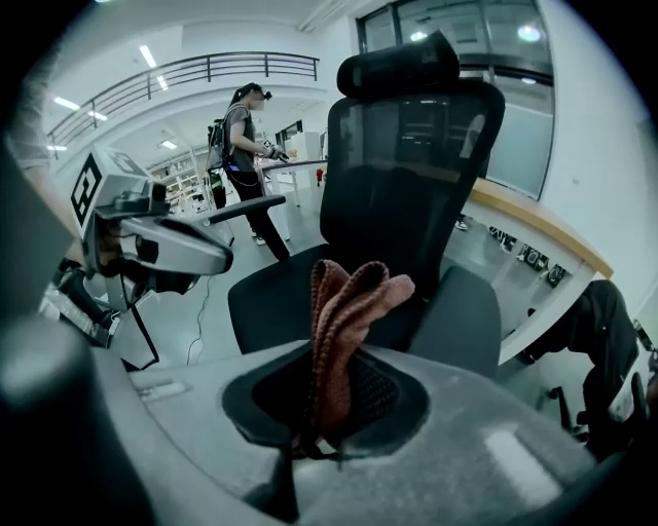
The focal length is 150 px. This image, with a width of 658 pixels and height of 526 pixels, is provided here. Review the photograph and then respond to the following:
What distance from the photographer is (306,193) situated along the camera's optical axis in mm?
3226

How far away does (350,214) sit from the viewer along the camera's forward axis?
47.5cm

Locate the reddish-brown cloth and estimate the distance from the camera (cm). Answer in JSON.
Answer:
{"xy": [344, 303], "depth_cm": 9.0}

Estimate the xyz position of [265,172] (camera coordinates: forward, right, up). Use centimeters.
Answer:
(118.5, -56.8, 81.1)

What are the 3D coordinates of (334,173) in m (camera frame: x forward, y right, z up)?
(0.474, 0.013, 0.305)

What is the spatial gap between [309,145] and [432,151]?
4.35 meters

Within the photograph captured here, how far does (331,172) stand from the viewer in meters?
0.48

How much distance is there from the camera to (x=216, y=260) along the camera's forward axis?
114 millimetres

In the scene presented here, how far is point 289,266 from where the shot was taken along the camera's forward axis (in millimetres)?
541

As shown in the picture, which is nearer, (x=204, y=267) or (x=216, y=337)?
(x=204, y=267)

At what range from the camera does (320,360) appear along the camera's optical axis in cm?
7.8

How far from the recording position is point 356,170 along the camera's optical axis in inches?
16.34

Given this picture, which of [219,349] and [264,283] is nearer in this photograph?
[264,283]

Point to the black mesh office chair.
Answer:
[406, 174]

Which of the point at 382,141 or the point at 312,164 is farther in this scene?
the point at 312,164

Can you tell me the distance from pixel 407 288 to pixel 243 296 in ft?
1.58

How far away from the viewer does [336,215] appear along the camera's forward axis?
515mm

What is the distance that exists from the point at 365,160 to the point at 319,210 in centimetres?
202.5

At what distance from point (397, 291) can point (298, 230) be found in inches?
70.24
